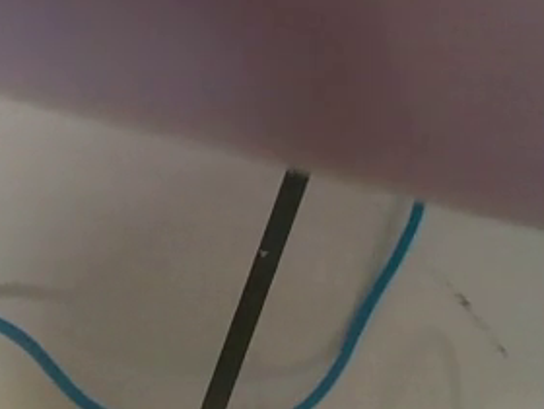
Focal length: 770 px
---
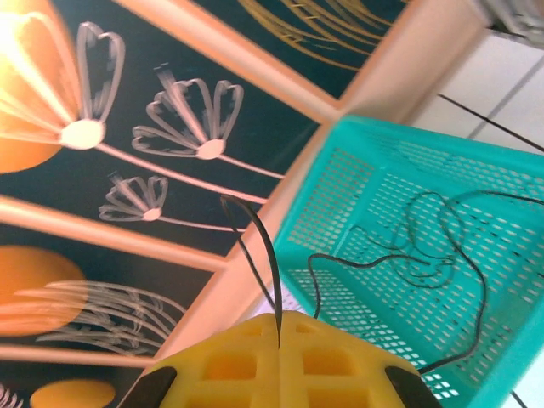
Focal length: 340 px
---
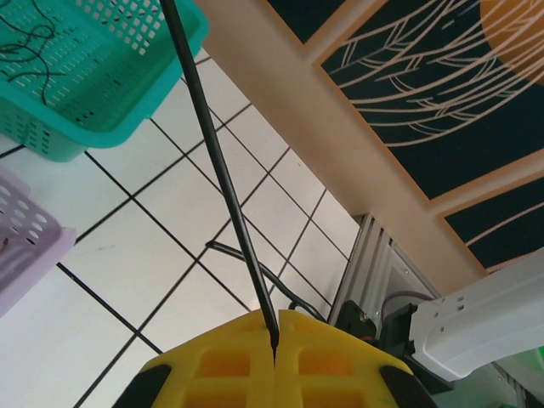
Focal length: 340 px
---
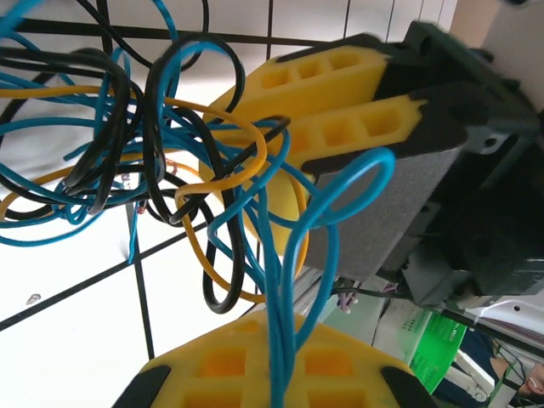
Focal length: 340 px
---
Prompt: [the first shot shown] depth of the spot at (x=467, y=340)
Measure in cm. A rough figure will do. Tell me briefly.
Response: Roughly 13 cm from the viewpoint.

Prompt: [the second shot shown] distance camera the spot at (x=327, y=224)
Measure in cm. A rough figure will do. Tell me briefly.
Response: Roughly 56 cm from the viewpoint.

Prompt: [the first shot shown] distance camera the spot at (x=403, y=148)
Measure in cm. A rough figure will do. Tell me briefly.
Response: Roughly 12 cm.

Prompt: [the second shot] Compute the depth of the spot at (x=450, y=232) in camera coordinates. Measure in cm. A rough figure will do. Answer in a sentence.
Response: It's about 42 cm away.

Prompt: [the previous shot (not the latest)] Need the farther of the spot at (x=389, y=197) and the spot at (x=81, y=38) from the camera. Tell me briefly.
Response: the spot at (x=389, y=197)

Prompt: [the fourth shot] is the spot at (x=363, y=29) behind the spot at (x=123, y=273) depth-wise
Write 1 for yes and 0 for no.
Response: 1

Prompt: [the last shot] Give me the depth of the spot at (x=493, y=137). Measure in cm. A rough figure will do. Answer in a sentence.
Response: The camera is 9 cm from the spot at (x=493, y=137).

